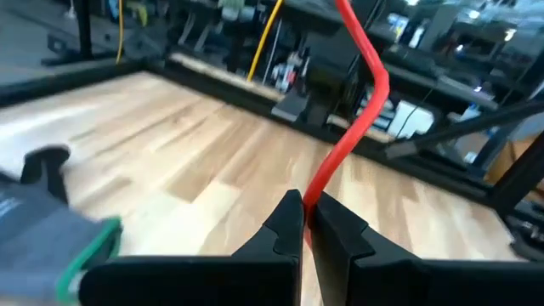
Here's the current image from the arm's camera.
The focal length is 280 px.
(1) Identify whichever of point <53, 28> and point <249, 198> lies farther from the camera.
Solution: point <53, 28>
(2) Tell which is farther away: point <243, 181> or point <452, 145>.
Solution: point <452, 145>
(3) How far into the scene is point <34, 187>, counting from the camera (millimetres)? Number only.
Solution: 238
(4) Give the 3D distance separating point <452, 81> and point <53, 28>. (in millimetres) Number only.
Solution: 3817
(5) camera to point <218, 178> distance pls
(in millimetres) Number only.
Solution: 351
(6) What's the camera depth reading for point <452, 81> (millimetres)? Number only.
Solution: 815
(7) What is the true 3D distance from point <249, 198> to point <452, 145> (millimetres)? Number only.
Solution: 554
